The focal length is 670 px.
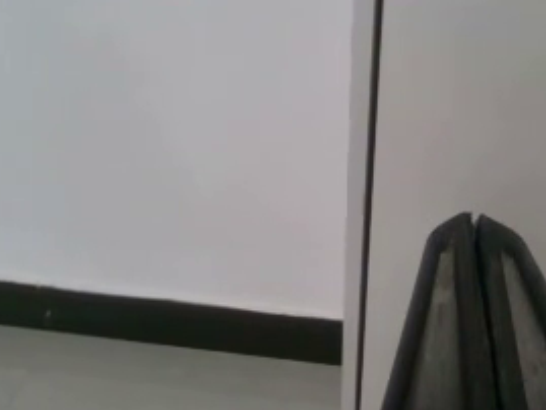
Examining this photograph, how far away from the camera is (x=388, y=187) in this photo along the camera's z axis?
1.192ft

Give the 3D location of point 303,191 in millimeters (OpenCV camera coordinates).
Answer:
(36, -14, 755)

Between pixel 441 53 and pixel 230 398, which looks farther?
pixel 230 398

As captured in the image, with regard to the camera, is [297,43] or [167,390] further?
[167,390]

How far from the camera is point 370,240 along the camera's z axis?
0.39 m

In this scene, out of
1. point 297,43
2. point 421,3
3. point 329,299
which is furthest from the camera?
point 329,299

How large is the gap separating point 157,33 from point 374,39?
420 millimetres

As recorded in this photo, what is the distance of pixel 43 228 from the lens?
0.88m

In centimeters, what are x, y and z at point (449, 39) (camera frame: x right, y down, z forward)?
(8.3, -7.8, 31.3)

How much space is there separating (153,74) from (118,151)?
0.353 ft

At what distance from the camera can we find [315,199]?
75.8 centimetres

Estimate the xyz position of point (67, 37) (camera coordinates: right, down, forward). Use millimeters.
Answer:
(-192, -161, 729)

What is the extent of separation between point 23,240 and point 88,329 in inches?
5.59

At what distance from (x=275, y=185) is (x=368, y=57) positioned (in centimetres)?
44.6

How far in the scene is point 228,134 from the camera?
740mm

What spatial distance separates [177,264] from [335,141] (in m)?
0.27

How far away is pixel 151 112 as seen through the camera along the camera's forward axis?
751 mm

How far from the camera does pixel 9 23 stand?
29.09 inches

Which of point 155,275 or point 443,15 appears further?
point 155,275

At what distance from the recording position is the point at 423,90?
0.33 meters

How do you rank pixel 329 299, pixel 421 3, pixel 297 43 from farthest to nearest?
pixel 329 299 > pixel 297 43 > pixel 421 3

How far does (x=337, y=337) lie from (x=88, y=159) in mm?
359

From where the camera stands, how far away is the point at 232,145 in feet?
2.44
